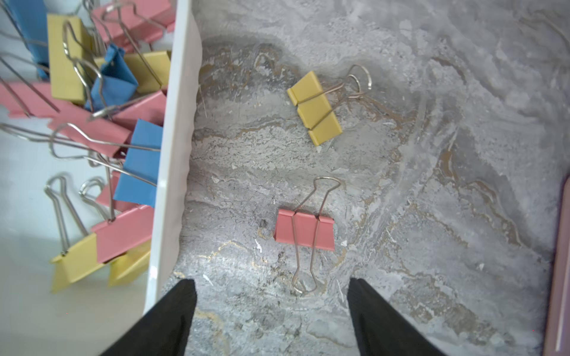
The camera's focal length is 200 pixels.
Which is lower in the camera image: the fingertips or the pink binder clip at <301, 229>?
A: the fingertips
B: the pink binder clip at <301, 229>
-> A
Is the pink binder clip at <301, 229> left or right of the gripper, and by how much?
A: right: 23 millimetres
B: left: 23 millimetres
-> A
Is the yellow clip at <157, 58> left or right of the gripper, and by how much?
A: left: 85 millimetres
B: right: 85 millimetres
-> A
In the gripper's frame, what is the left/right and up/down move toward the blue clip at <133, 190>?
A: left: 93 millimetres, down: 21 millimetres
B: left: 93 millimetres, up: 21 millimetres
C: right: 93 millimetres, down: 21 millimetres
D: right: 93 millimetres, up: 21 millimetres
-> B
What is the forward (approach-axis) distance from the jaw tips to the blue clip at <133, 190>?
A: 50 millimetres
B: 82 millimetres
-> A
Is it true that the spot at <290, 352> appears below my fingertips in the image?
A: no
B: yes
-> B
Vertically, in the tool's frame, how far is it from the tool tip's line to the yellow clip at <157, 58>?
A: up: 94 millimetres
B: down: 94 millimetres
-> A
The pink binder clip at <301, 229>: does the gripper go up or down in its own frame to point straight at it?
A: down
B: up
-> A
